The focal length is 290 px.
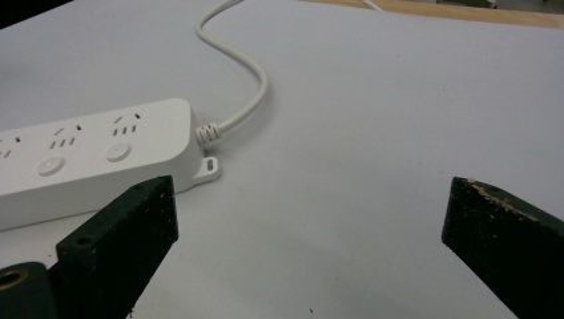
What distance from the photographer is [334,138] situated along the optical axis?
213 millimetres

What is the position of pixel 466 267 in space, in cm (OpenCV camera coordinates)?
(9.3, 5.4, 14.4)

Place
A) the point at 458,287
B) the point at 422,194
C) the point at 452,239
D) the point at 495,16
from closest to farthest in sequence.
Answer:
the point at 452,239
the point at 458,287
the point at 422,194
the point at 495,16

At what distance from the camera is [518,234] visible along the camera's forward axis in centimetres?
6.8

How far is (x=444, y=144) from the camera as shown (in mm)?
200

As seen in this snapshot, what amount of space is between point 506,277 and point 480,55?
270 millimetres

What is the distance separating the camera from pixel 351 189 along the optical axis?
0.597 feet

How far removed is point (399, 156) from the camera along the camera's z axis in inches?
7.73

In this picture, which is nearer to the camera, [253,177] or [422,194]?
[422,194]

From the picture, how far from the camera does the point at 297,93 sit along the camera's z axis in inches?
10.00

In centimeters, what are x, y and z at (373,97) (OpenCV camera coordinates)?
(7.7, -5.2, 24.1)

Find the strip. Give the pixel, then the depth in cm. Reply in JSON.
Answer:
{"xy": [87, 160], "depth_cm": 17.9}

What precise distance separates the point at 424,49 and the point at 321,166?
0.605 ft

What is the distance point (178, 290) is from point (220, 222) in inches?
1.67

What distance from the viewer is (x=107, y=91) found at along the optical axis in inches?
11.36

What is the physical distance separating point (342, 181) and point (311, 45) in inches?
7.27

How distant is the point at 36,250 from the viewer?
0.174m

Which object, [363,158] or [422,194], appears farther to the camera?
[363,158]
